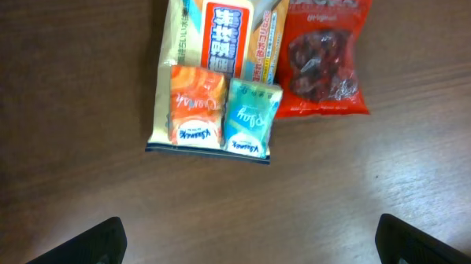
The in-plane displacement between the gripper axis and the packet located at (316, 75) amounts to 6.8 centimetres to the right and 1.3 centimetres up.
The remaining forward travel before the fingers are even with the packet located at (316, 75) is 20.7 centimetres.
